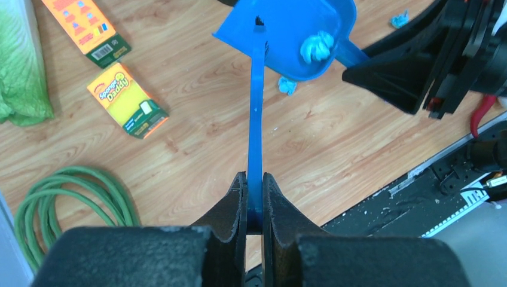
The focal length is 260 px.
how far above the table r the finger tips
about 14.4 in

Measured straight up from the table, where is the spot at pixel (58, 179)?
about 1.7 in

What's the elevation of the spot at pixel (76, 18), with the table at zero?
about 2.7 in

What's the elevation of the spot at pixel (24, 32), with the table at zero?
about 2.4 in

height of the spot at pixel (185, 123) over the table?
about 0.0 in

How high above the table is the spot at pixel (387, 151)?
about 0.0 in

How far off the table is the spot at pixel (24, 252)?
about 1.0 in

